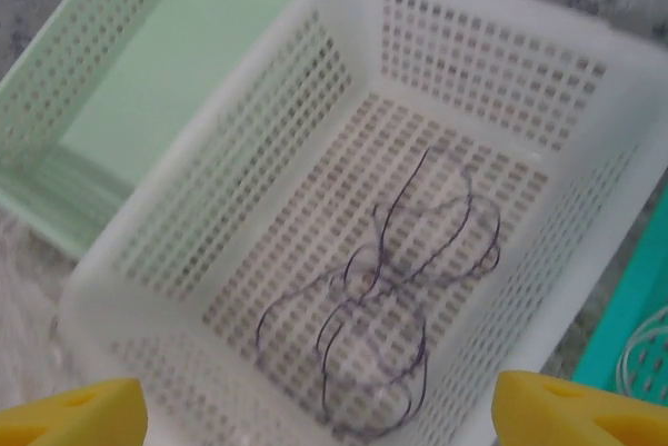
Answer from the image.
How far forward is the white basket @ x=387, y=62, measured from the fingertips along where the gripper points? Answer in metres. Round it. 0.33
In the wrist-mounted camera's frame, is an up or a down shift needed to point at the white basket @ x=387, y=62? up
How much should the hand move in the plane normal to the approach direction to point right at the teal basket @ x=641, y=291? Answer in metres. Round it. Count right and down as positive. (0.16, 0.04)
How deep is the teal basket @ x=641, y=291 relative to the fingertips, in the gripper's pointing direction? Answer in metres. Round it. 0.10
